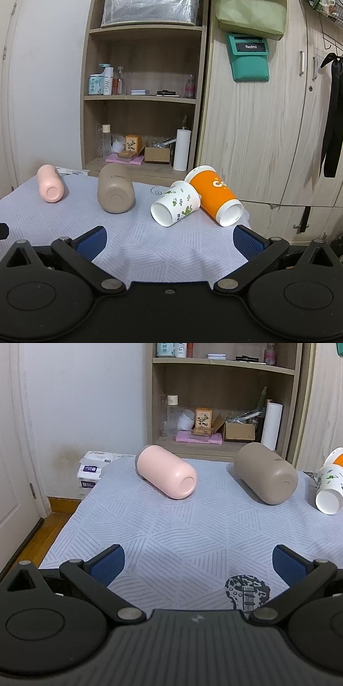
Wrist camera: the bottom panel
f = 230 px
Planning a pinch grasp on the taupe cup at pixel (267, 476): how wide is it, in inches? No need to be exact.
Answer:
3 inches.
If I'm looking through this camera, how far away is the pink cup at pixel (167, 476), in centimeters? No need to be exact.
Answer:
35 centimeters.
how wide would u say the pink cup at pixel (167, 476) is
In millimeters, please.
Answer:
61 millimeters.
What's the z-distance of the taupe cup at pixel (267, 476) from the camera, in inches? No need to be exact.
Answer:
14 inches.
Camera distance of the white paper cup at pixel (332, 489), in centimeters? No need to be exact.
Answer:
34 centimeters.
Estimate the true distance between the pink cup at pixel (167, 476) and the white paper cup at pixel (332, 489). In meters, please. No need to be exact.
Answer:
0.27 meters.
